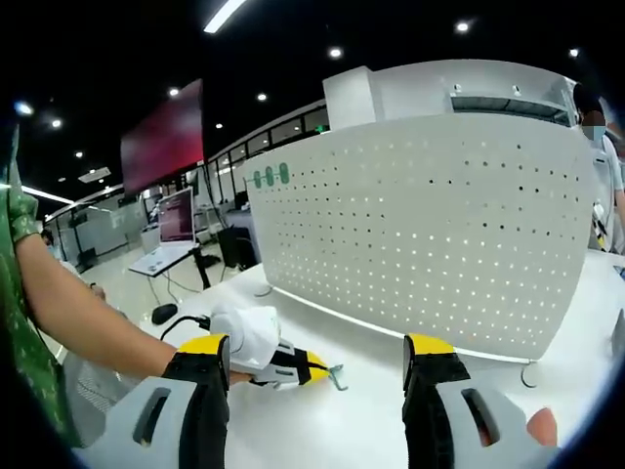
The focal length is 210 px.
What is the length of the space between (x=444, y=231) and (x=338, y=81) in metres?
2.99

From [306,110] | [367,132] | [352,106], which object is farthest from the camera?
[306,110]

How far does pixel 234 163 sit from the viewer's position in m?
5.02

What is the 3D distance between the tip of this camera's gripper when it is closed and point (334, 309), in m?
0.33

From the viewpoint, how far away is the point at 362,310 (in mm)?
387

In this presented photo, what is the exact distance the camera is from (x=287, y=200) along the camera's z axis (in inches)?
16.86

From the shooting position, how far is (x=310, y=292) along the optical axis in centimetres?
48.0

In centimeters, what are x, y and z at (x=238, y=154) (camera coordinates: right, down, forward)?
(-206.9, -234.0, 492.4)

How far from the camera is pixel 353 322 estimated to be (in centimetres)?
41.0

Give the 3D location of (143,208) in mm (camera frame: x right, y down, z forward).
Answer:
(-4547, -880, 3971)

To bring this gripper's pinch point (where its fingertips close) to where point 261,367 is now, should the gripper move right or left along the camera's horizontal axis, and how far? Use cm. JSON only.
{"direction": "left", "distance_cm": 7.0}

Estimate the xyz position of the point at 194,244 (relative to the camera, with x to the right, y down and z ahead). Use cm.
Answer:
(-49.9, 1.1, 74.8)

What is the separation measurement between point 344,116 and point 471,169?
2.74m

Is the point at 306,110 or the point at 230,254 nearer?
the point at 230,254

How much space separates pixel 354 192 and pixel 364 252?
101mm

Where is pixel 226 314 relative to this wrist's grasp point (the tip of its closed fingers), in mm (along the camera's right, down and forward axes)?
(-92, 10, 38)

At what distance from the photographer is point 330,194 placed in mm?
350

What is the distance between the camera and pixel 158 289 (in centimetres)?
241.3

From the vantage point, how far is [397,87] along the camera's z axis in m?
2.02

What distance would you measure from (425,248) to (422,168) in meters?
0.11

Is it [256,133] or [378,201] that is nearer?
[378,201]

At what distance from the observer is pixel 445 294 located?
263 millimetres

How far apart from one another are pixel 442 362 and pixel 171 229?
1.05 metres

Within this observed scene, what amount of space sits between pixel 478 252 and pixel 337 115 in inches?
112.19

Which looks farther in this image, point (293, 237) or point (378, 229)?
point (293, 237)

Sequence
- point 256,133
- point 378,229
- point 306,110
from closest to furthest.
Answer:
1. point 378,229
2. point 306,110
3. point 256,133

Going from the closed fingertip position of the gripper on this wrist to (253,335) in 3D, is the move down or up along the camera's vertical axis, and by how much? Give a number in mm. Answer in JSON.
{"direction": "down", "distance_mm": 33}
